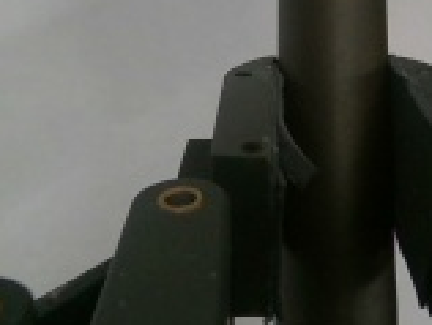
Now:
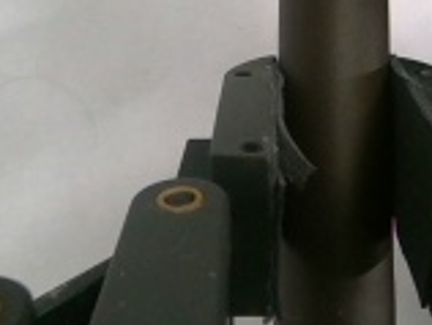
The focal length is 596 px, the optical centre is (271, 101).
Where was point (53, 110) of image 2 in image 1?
out of view
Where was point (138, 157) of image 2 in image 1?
out of view
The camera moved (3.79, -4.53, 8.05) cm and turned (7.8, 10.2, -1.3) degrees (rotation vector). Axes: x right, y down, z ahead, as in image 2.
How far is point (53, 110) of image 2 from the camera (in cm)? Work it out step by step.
In image 1: out of view, so can't triangulate
Depth ≈ 16.0 cm
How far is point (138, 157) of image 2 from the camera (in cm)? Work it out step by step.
In image 1: out of view, so can't triangulate
Depth ≈ 17.1 cm
